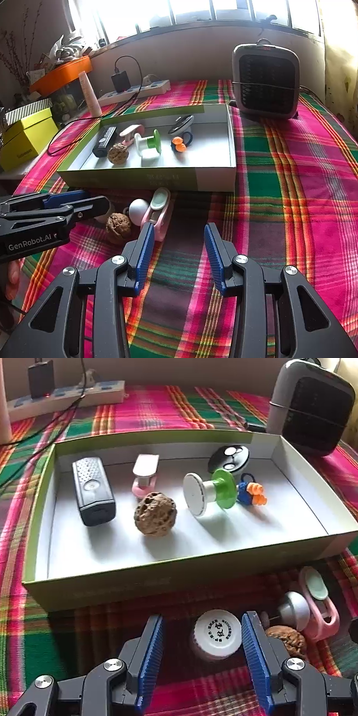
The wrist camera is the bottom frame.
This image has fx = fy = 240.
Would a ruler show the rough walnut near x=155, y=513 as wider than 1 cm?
Yep
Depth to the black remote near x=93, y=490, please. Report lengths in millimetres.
About 155 mm from the camera.
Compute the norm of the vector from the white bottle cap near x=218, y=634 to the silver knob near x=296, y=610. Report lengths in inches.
Roughly 1.9 in.
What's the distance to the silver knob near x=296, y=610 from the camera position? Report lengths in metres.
Roughly 0.131 m.
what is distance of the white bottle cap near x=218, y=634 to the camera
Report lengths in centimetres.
Looks like 12.4 cm.
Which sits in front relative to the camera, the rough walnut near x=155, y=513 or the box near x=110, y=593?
the box
